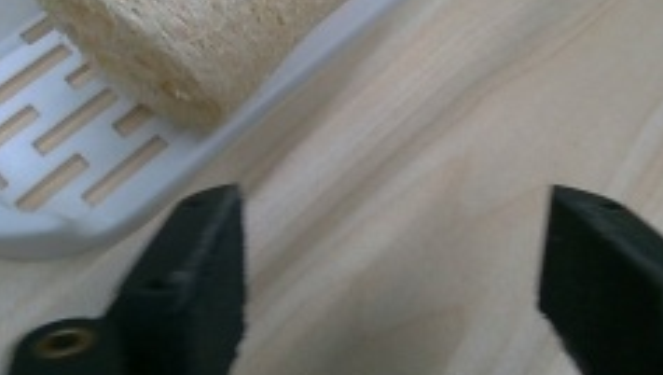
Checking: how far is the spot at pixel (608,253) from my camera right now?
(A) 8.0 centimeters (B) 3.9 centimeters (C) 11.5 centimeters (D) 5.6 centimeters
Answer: A
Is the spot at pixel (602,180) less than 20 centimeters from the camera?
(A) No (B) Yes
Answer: B
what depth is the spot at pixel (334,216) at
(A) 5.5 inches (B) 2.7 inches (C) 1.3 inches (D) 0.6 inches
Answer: A
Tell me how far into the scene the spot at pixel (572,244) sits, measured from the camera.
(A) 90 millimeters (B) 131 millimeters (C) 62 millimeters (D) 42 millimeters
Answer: A
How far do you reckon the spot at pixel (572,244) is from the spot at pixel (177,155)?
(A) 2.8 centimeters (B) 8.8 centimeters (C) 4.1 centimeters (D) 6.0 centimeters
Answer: B
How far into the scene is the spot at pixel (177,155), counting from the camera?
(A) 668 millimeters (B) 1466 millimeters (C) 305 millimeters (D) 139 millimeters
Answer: D
